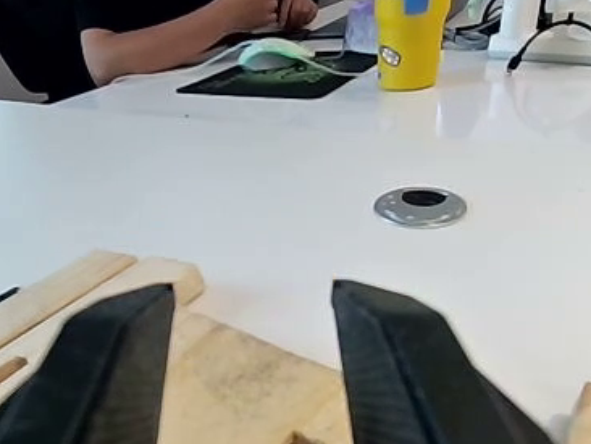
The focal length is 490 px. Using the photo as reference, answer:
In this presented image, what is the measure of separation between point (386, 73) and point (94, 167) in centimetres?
36.0

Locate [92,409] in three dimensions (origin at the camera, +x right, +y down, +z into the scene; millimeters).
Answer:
(-26, 24, 57)

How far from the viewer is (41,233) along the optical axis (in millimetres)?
350

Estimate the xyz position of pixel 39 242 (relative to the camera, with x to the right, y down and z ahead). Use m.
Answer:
(-0.185, 0.014, 0.336)

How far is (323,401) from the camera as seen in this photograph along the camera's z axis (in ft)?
0.54

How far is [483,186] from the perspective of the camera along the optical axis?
0.37m

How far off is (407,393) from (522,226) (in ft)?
0.90

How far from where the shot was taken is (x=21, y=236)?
1.135ft

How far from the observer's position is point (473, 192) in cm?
35.7

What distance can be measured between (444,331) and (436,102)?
0.53 m

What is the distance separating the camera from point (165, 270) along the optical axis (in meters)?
0.26

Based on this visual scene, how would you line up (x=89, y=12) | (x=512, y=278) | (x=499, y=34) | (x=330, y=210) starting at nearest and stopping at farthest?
(x=512, y=278), (x=330, y=210), (x=499, y=34), (x=89, y=12)

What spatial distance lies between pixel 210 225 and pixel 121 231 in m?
0.07

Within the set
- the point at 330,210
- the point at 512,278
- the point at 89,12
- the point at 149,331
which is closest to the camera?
the point at 149,331

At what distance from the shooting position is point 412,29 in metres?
0.59

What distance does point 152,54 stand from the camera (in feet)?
2.92

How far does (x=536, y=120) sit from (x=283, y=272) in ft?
1.05

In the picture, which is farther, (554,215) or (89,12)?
(89,12)

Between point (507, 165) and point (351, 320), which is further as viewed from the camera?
point (507, 165)

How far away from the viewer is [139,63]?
2.913 feet

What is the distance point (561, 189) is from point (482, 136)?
0.386 ft

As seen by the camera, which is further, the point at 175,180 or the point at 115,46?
the point at 115,46

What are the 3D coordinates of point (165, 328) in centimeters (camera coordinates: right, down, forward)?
(-2.5, 2.0, 9.0)
